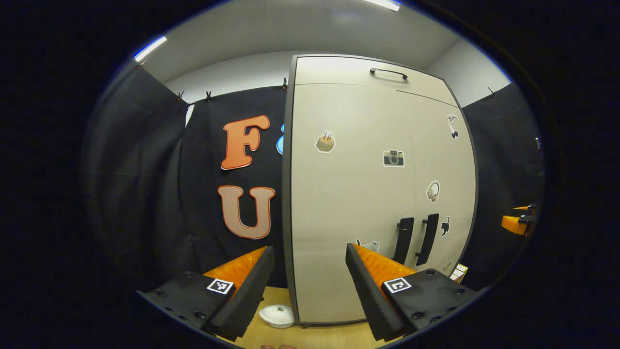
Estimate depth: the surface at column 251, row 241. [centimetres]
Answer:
72.0
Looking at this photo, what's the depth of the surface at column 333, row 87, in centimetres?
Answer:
31.2
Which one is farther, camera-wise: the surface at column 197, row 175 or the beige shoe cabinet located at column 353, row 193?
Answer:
surface at column 197, row 175
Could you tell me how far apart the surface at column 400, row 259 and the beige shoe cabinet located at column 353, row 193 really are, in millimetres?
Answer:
189
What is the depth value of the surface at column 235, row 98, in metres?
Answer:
0.846
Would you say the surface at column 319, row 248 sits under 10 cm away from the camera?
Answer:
no
